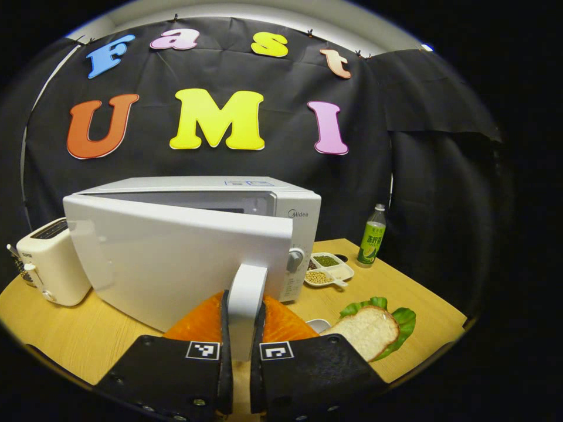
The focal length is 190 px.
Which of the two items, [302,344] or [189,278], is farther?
[189,278]

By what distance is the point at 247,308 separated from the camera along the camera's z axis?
0.340ft

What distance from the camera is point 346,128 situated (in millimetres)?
757

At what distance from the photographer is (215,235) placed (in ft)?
0.412

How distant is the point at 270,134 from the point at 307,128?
6.63 inches

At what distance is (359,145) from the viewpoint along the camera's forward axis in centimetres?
78.8

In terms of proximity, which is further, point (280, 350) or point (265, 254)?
point (265, 254)

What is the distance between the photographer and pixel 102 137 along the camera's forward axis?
0.369 m

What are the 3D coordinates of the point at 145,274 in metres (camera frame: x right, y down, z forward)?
(-0.130, 0.072, 0.138)

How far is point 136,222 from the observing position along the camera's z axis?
12.2 centimetres

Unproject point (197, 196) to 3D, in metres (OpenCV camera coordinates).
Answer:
(-0.114, -0.024, 0.236)

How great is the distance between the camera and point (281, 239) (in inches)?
5.04

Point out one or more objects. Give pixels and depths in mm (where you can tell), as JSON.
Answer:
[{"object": "microwave oven", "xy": [246, 202], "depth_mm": 270}, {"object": "wooden table", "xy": [422, 316]}, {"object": "green drink bottle", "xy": [370, 235], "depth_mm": 479}, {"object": "cream toaster", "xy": [50, 261]}]

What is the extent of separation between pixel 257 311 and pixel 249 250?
4.9 cm

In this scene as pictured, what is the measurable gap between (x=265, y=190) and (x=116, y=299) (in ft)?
1.020

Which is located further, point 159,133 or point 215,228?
point 159,133

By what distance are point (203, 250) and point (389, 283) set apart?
511 millimetres

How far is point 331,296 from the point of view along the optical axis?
37.4 cm
